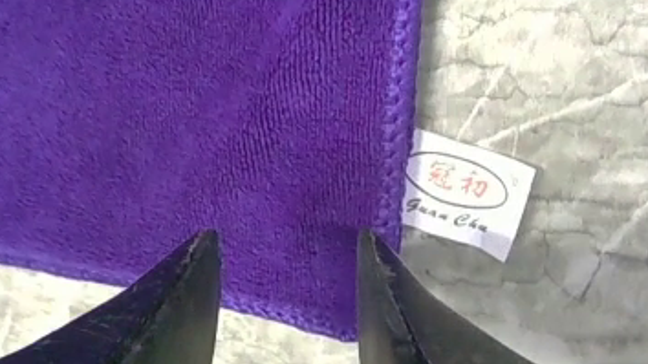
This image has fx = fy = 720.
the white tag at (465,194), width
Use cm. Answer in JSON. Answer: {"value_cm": 2.7}
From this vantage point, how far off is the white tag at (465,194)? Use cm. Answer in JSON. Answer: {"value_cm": 16.5}
